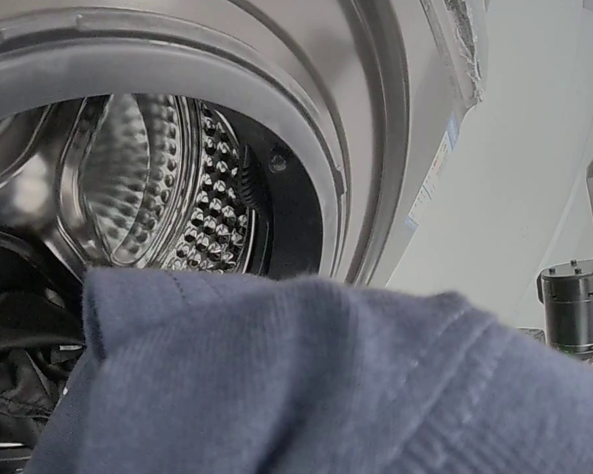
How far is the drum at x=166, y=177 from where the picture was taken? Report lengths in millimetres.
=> 462
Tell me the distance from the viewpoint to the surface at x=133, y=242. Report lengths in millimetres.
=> 472
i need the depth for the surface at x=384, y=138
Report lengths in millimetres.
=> 227
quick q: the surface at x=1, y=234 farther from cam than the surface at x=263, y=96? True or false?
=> true
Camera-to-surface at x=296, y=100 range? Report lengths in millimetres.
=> 139
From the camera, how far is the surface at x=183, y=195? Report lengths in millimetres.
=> 482
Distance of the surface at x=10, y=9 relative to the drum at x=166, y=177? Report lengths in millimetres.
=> 431
